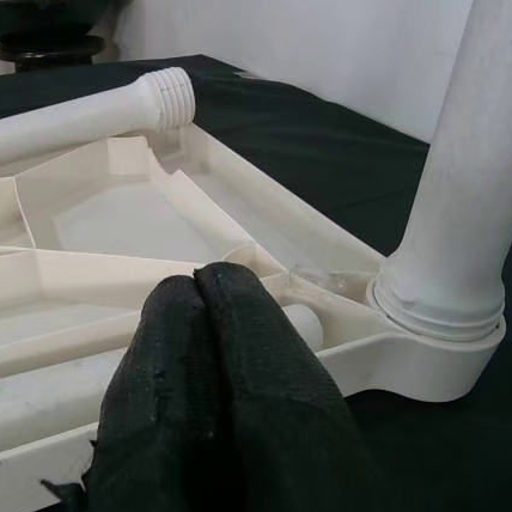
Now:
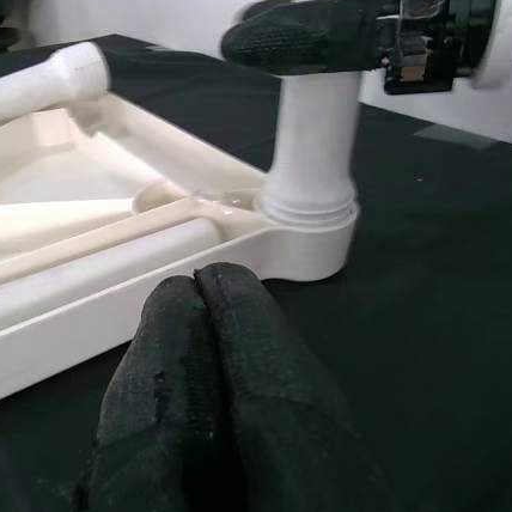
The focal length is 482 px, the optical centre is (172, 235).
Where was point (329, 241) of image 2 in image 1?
[462, 362]
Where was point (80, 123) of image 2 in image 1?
[157, 154]
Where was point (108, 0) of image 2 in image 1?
[199, 19]
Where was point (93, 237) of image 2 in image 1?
hidden
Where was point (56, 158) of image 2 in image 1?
[129, 191]
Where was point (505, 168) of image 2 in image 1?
out of view
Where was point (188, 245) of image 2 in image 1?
hidden
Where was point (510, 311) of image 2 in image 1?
out of view
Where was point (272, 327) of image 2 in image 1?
on the gripper
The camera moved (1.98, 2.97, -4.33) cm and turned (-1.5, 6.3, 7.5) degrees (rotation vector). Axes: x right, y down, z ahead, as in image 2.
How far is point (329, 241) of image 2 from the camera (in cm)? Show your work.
In image 1: (462, 362)
Lens distortion: small
Without the rotation = (462, 362) rotated by (1.5, -6.3, -7.5) degrees = (405, 309)
Shift in x = 405 - 329 = 76 px
Pixels from centre = 405 - 172 = 233 px
Depth = (focal length * move right - pixels from centre * move ahead) / shift = (482 * 1.98 - 233 * (-4.33)) / 76 = (954.36 - (-1008.89)) / 76 = 1963.25 / 76 = 25.8 cm
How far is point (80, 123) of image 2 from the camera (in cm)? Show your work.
In image 1: (157, 154)
Lens distortion: small
Without the rotation = (157, 154) rotated by (1.5, -6.3, -7.5) degrees = (92, 146)
Shift in y = 146 - 123 = 23 px
Pixels from centre = 146 - 235 = -89 px
Depth = (focal length * move down - pixels from centre * move ahead) / shift = (482 * 2.97 - (-89) * (-4.33)) / 23 = (1431.54 - 385.37) / 23 = 1046.17 / 23 = 45.5 cm
